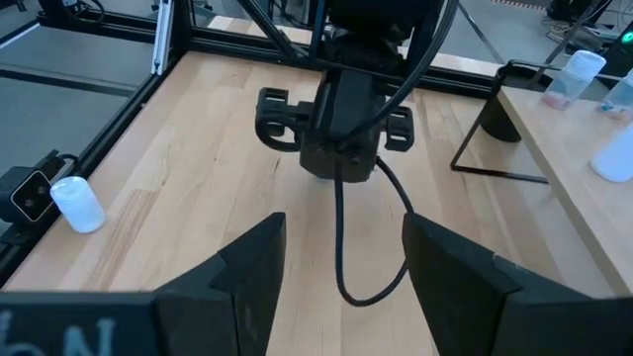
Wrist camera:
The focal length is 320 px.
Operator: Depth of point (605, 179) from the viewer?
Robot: About 309 mm from the camera.
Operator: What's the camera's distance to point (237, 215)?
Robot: Maybe 401 mm.
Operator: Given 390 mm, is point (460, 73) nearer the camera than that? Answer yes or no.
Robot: no
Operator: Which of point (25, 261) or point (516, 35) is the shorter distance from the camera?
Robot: Point (25, 261) is closest.
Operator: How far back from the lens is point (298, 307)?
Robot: Its depth is about 332 mm.
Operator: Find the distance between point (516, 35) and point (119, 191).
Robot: They're about 4291 mm apart.
